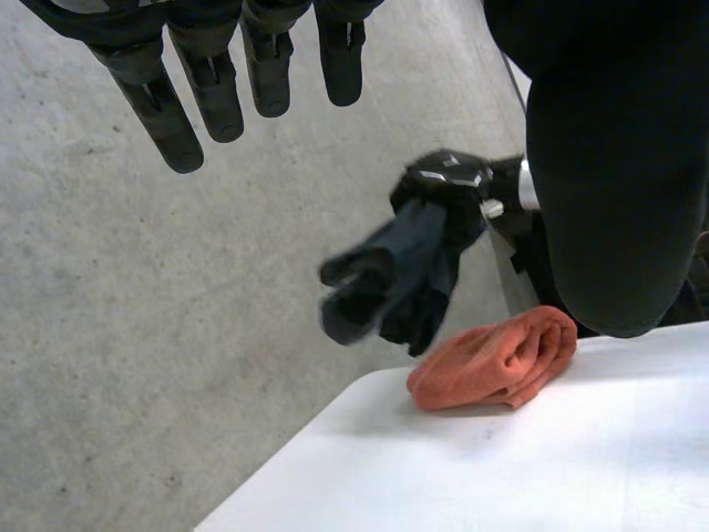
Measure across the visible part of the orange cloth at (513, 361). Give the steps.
Real span: about 24.4 cm
Edge pixels: (412, 397), (576, 340)
Apparent span = sqrt((576 - 412)^2 + (397 - 340)^2) = 174 px
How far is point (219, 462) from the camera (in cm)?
67.2
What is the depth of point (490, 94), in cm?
210.3
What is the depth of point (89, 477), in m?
0.543
